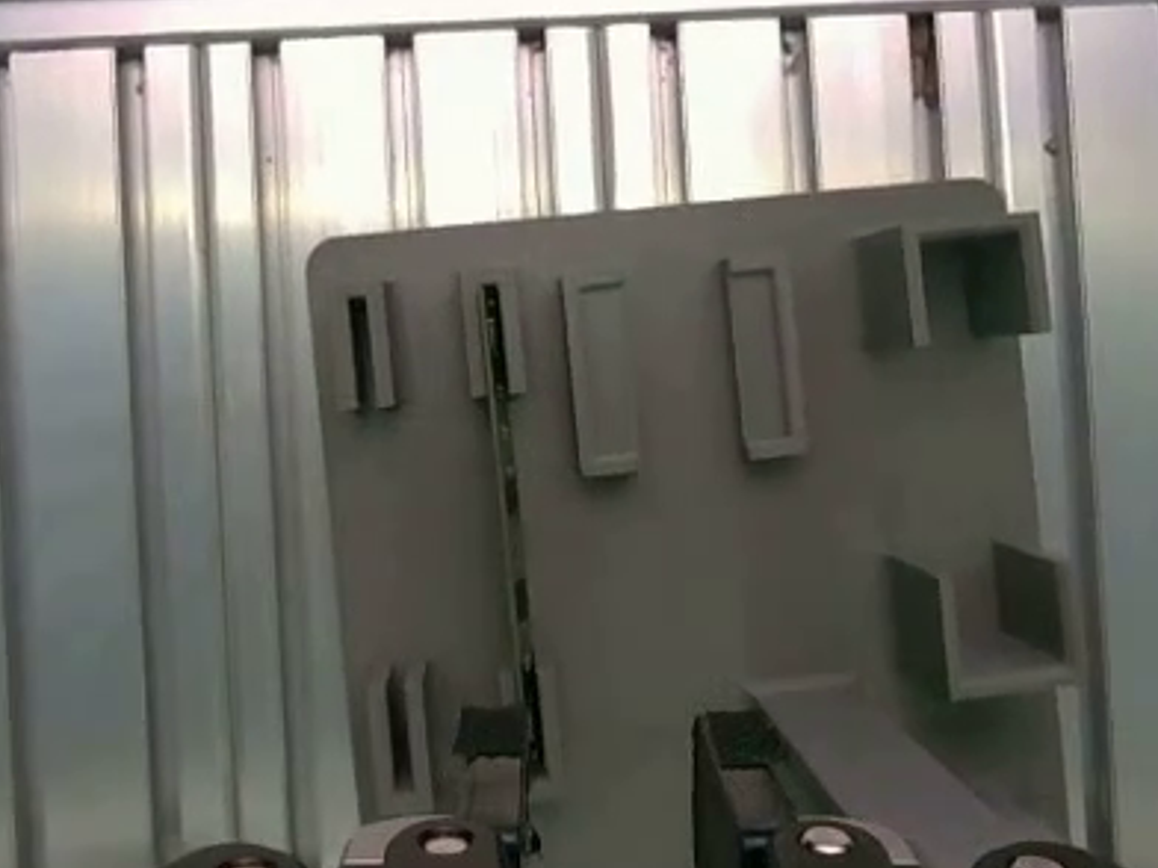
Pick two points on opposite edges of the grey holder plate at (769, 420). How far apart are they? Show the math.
Physical size ≈ 20.1 cm
Edges: (345, 612), (1036, 548)
Size in pixels = sqrt((1036 - 345)^2 + (612 - 548)^2) = 694 px
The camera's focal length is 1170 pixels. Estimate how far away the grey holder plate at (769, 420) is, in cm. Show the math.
Depth = focal length * physical size / size in pixels = 1170 * 20.1 / 694 = 33.9 cm
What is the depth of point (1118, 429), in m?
0.35
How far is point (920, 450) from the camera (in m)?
0.34
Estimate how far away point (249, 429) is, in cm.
34.6
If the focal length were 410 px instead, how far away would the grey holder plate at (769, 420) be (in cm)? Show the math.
Depth = focal length * physical size / size in pixels = 410 * 20.1 / 694 = 11.9 cm
